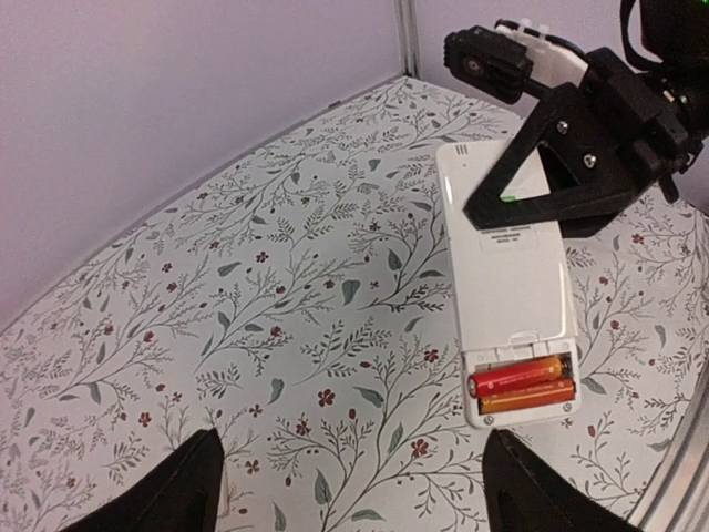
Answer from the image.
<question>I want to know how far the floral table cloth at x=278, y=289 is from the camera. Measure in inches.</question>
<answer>16.5 in</answer>
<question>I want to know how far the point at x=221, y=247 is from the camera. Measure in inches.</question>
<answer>19.0 in</answer>
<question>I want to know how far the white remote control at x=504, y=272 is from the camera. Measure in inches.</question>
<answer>6.1 in</answer>
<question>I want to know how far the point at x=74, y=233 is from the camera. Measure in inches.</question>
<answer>19.9 in</answer>
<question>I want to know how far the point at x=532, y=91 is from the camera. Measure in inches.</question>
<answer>7.5 in</answer>
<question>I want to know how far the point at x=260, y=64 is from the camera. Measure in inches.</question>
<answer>22.7 in</answer>
